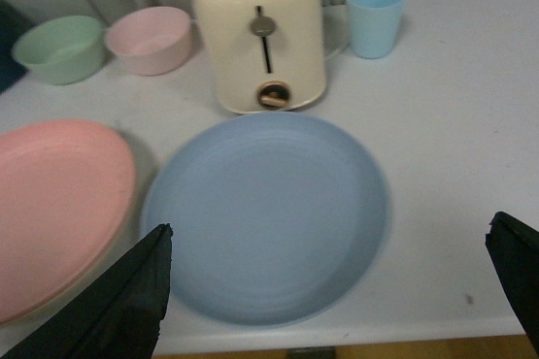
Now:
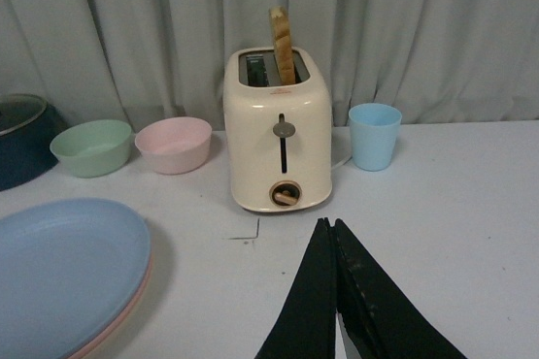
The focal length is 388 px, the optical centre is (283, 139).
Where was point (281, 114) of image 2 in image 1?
[258, 7]
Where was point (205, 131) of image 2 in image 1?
[183, 22]
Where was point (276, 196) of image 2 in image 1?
[262, 99]
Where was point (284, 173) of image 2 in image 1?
[268, 73]
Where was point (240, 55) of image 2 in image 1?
out of view
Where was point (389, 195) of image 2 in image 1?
[390, 87]
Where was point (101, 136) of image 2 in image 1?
[70, 35]
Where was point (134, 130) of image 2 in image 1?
[106, 23]
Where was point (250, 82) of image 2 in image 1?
out of view
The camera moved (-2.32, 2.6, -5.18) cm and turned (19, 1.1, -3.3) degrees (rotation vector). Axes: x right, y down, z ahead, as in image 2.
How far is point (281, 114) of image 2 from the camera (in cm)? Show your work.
Match in image 1: (258, 7)
Lens distortion: small
Without the rotation = (258, 7) rotated by (-19, -1.1, 3.3) degrees = (256, 139)
Shift in x = 256 - 281 = -25 px
Pixels from centre = 256 - 283 = -27 px
Depth = (focal length * move right - pixels from centre * move ahead) / shift = (388 * (-2.32) - (-27) * (-5.18)) / (-25) = (-900.16 - 139.86) / (-25) = -1040.02 / (-25) = 41.6 cm
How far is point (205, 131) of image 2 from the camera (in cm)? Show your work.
Match in image 1: (183, 22)
Lens distortion: small
Without the rotation = (183, 22) rotated by (-19, -1.1, 3.3) degrees = (183, 148)
Shift in x = 183 - 205 = -22 px
Pixels from centre = 183 - 283 = -100 px
Depth = (focal length * move right - pixels from centre * move ahead) / shift = (388 * (-2.32) - (-100) * (-5.18)) / (-22) = (-900.16 - 518) / (-22) = -1418.16 / (-22) = 64.5 cm
